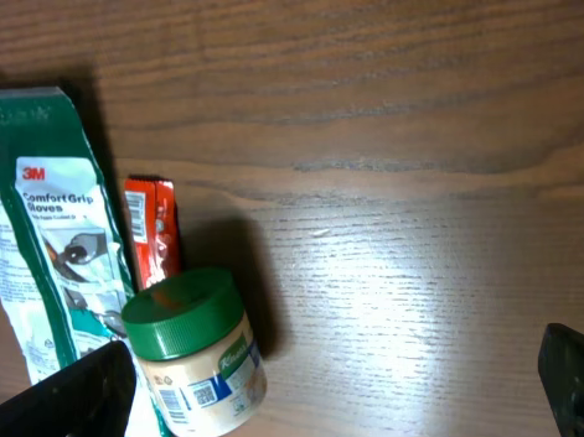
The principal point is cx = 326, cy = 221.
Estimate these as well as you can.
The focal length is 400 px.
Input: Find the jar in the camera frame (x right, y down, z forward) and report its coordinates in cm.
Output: (-7.4, 5.1, 21.1)
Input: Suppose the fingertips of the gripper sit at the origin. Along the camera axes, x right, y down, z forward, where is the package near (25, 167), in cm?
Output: (-19.4, -7.0, 16.3)
